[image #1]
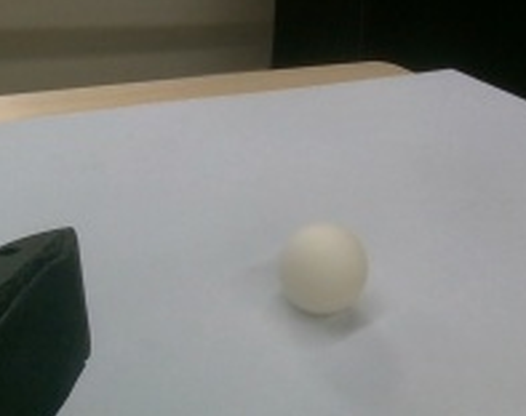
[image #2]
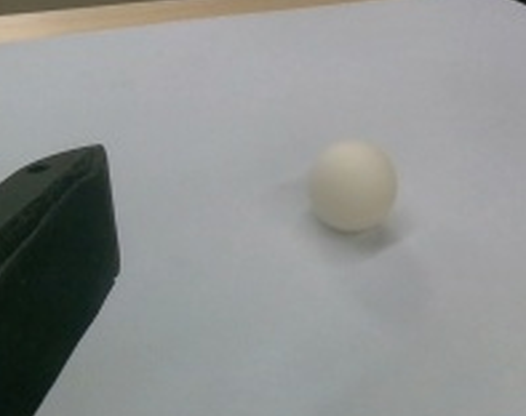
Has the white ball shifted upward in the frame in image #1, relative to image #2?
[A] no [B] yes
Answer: [A] no
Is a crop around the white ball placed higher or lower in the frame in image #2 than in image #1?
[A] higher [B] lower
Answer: [A] higher
